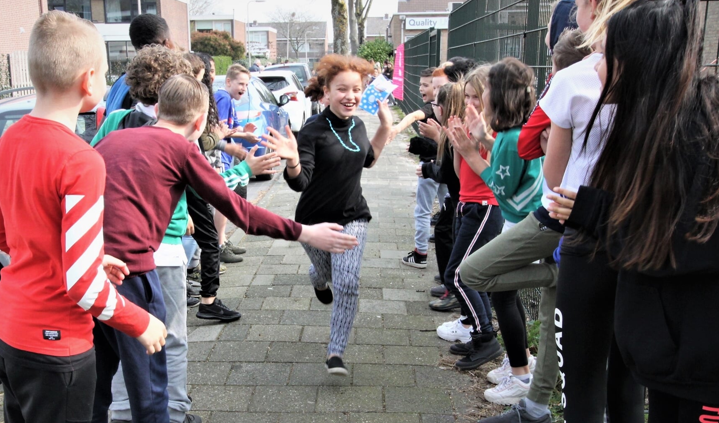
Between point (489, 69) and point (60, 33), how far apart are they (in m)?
2.30

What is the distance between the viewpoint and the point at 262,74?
16195 mm

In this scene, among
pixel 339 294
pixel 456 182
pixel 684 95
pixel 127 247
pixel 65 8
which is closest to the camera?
pixel 684 95

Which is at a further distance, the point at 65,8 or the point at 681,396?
the point at 65,8

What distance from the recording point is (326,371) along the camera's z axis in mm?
3887

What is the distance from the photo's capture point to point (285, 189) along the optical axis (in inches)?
396

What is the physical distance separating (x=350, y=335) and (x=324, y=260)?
0.91 metres

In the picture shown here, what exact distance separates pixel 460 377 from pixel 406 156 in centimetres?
997

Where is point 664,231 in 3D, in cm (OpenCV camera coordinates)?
(84, 6, 174)

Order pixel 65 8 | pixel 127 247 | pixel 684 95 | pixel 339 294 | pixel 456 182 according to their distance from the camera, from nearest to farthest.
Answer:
pixel 684 95, pixel 127 247, pixel 339 294, pixel 456 182, pixel 65 8

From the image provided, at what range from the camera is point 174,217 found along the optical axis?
3064 millimetres

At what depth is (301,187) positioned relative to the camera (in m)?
3.41

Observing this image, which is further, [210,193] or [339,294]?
[339,294]

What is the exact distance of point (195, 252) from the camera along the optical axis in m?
5.24

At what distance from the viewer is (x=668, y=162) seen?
1.76 meters

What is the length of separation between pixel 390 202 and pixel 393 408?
5.62 m

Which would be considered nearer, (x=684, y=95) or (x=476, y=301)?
(x=684, y=95)

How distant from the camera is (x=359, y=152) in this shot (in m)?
3.74

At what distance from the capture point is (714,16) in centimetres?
786

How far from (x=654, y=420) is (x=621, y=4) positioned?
1.49 m

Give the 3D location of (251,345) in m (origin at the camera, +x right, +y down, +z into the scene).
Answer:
(-0.73, 0.90, 4.24)

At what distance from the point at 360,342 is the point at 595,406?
88.0 inches

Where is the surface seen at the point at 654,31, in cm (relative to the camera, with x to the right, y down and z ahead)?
(83, -51, 178)
